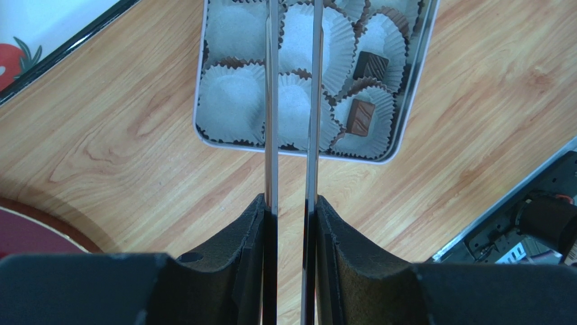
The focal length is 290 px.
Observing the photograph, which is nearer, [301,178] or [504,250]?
[301,178]

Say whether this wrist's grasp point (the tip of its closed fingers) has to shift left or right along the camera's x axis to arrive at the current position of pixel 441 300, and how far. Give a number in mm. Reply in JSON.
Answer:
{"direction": "right", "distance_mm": 16}

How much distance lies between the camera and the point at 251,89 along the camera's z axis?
252 millimetres

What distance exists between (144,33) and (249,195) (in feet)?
0.570

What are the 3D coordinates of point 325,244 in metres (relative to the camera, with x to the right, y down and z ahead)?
(0.010, 0.024, 0.090)

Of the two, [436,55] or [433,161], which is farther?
[433,161]

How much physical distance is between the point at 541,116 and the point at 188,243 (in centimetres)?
46.0

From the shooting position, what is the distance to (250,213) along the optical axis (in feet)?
0.374

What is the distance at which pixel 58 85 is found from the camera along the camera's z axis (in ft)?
0.776

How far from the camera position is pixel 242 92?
254mm

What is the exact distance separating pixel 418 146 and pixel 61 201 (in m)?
0.369

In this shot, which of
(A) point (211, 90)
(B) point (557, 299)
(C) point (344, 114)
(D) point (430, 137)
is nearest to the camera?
(B) point (557, 299)

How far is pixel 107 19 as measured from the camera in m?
0.218

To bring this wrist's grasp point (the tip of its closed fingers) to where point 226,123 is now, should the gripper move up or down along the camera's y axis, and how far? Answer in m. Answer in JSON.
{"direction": "up", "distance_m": 0.055}

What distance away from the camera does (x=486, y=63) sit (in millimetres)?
330

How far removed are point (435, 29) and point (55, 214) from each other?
0.412m

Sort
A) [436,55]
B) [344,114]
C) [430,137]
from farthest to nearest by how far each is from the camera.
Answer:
1. [430,137]
2. [436,55]
3. [344,114]

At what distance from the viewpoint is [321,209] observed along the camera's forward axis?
12.1 cm

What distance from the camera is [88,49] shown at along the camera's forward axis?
234 mm

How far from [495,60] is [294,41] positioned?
245 millimetres

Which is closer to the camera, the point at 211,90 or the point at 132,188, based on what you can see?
the point at 211,90

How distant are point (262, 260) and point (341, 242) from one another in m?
0.033

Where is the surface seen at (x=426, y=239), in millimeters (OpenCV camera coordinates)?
(178, 99, 389)

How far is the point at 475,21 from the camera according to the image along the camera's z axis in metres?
0.311

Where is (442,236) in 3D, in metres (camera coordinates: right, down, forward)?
(0.203, 0.096, 0.394)

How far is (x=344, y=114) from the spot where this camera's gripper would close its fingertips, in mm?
150

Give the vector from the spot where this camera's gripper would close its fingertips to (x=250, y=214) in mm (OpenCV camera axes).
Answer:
(-16, 0, -37)
